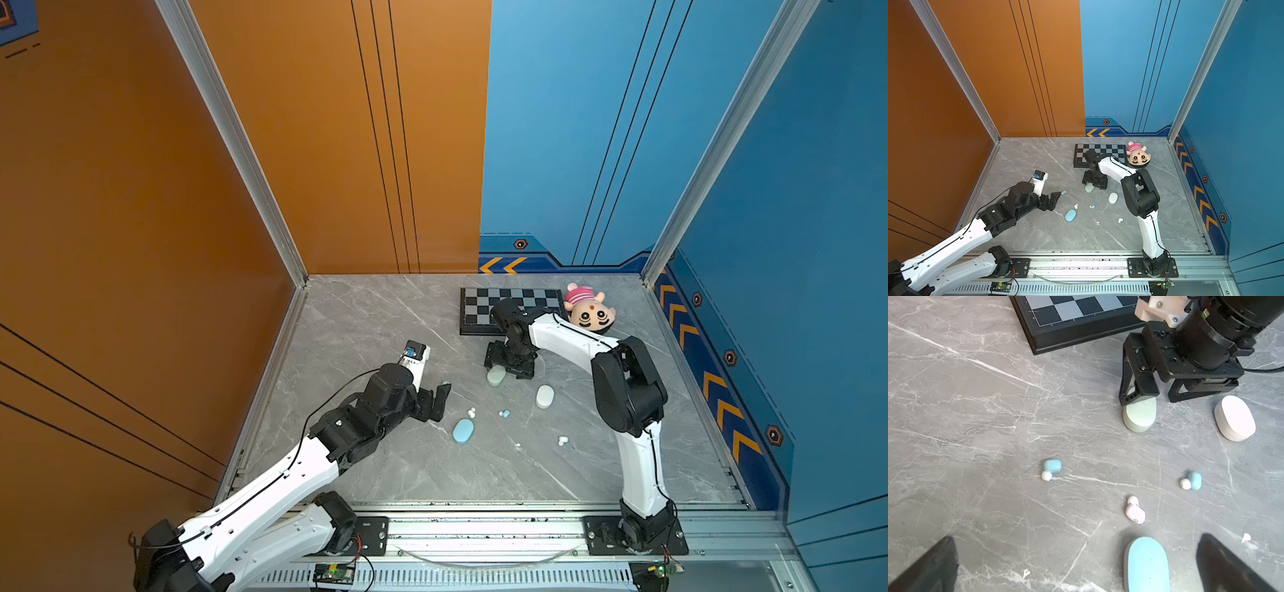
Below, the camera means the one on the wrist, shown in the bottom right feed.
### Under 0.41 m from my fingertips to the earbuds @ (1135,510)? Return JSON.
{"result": true}

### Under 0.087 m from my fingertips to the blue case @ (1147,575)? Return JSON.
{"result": false}

